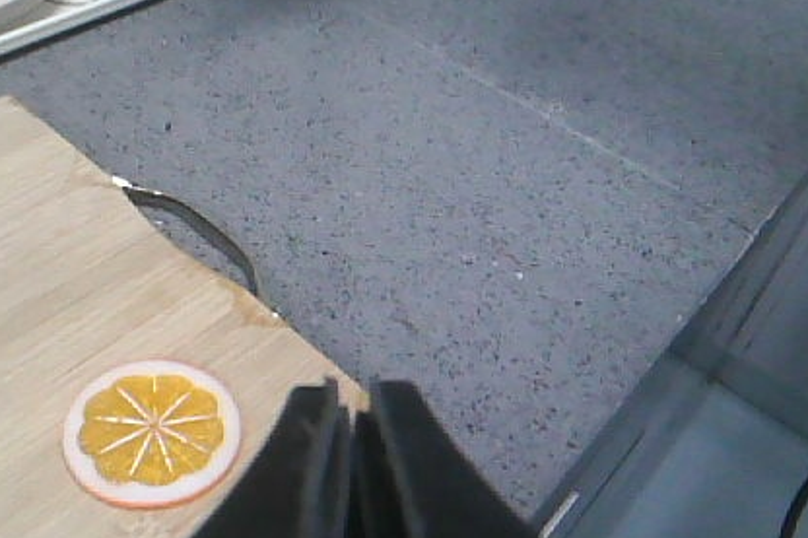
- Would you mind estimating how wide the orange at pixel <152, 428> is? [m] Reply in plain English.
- To fit around the orange at pixel <152, 428>, the fingers should spread 0.057 meters.
